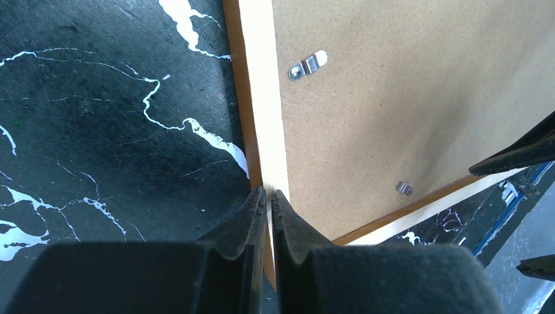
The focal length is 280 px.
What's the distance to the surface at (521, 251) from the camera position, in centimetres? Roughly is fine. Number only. 44
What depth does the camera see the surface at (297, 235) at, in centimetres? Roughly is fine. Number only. 8
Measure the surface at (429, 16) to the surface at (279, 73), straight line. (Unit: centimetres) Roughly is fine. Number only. 11
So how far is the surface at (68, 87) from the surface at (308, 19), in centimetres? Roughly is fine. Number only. 11
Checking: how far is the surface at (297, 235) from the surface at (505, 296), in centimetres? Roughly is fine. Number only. 60
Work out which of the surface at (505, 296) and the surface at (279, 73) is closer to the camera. surface at (279, 73)
